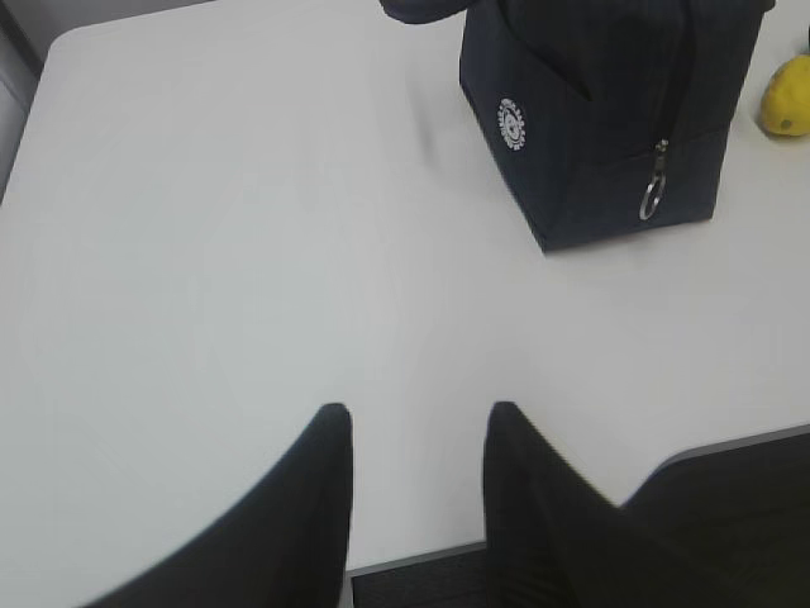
Relative to where the hand is now, is the bag at (x=603, y=100) left or right?

right

How much approach distance remains between the fingertips and the bag at (x=603, y=100) (cm)?

24.4 cm

For the next grasp on the small white round logo, shift left or shift right?

right

How far forward, along the gripper's axis, is the small white round logo from the tips of the jaws (cm)?

32.5 cm

Homework: given the wrist camera view, must the robot's hand move up or down to point directly at the small white round logo?

up

